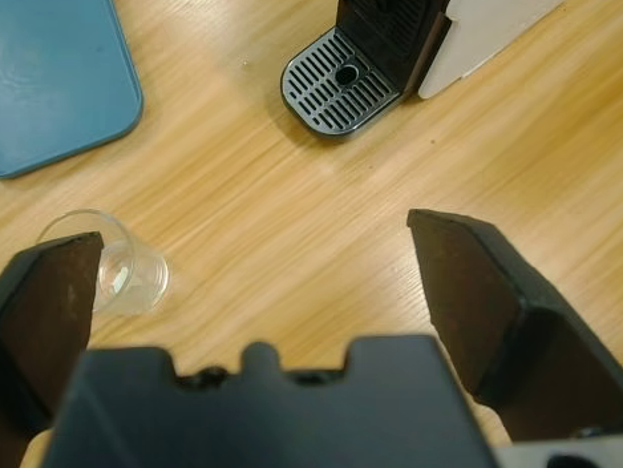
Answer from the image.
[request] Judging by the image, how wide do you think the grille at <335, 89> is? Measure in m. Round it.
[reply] 0.08 metres
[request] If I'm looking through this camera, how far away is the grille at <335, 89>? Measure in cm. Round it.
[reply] 33 centimetres
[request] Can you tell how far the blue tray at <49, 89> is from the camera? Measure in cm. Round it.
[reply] 38 centimetres
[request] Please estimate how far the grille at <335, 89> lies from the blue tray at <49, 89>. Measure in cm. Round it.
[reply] 27 centimetres
